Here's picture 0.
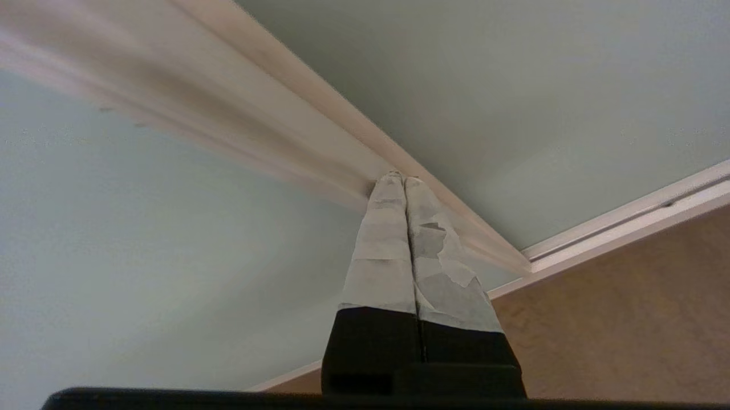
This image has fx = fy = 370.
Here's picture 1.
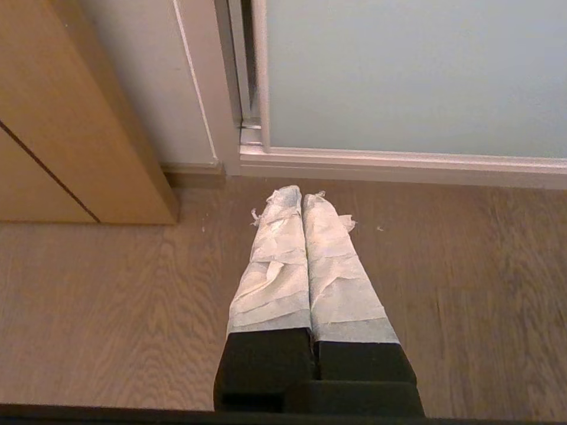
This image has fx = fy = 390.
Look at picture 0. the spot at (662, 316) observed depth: 62.7 centimetres
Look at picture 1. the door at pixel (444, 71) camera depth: 59.7 centimetres
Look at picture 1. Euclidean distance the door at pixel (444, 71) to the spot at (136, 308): 66.8 centimetres
